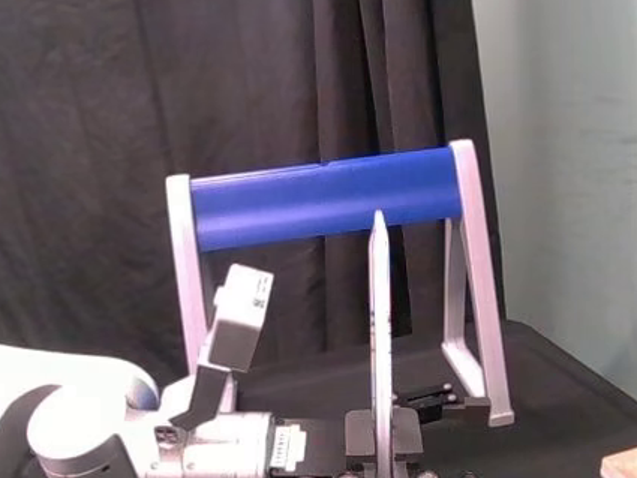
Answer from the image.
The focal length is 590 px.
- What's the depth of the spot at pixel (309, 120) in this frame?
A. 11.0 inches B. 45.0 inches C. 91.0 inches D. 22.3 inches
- B
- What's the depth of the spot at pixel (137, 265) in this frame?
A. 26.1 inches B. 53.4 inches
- B
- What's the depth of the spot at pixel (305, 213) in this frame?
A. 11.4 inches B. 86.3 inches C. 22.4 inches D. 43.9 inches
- C
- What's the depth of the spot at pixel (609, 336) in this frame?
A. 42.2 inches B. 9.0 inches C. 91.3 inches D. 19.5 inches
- A
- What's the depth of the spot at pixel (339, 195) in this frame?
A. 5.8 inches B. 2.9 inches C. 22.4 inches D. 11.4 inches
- C
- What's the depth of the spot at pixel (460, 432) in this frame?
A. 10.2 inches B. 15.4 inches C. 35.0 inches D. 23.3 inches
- D
